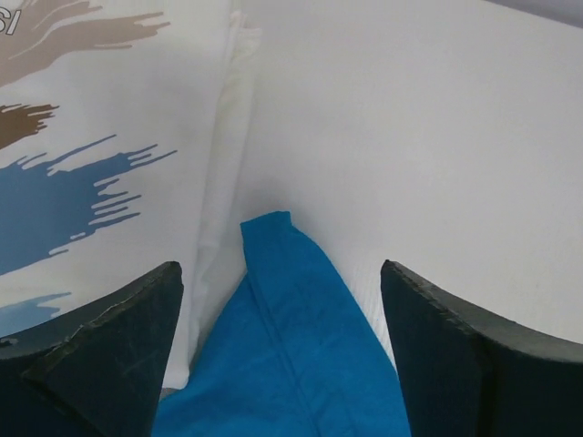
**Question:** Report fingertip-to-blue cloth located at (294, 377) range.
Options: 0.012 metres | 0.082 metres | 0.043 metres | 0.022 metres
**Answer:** 0.082 metres

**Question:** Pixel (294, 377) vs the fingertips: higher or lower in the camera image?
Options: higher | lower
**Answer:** lower

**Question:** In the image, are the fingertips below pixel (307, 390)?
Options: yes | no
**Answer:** no

